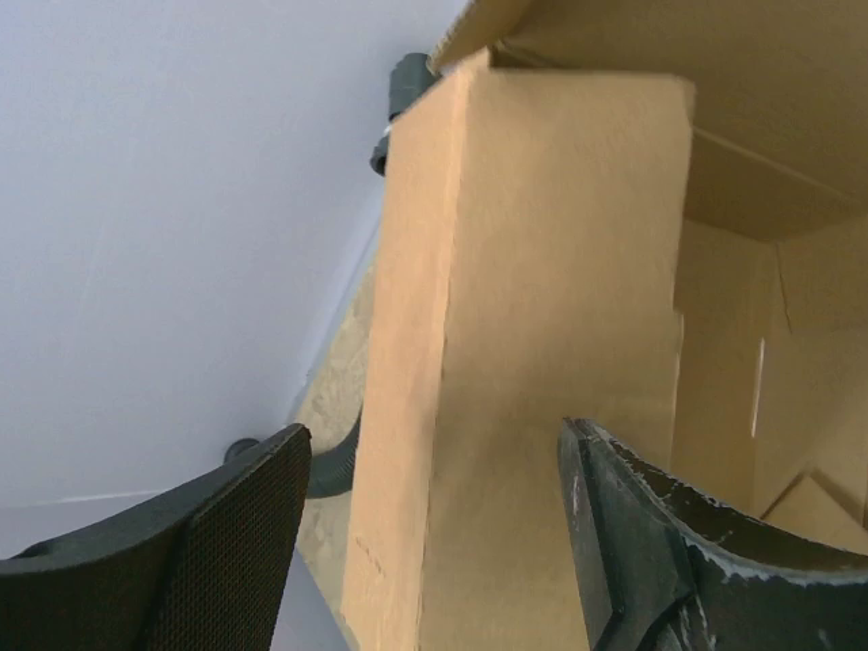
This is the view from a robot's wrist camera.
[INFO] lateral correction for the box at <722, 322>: right
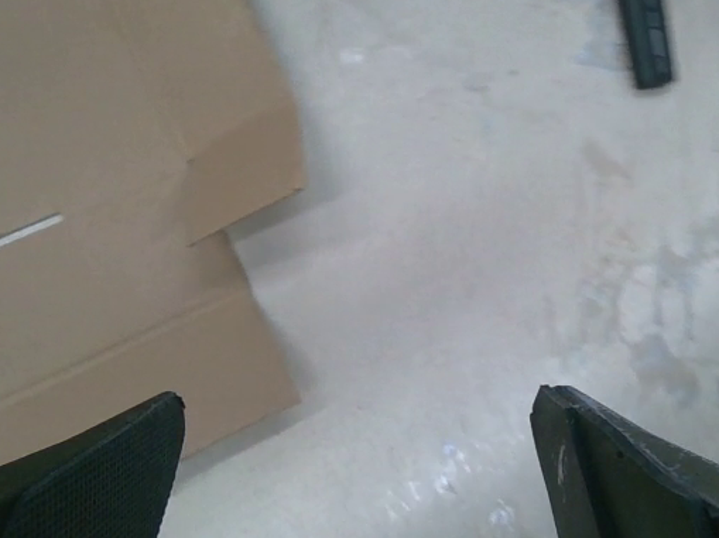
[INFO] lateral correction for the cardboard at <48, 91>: left
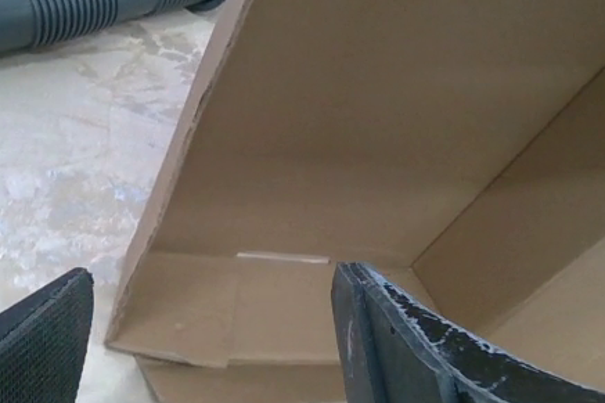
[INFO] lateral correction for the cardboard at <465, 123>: right
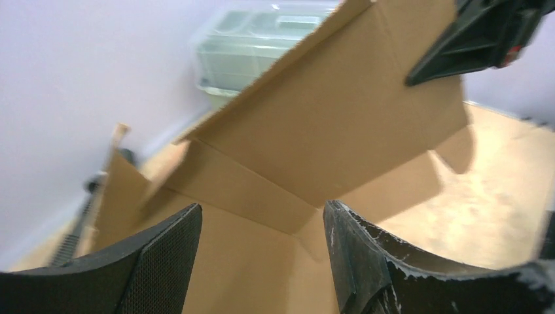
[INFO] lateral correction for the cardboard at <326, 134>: right
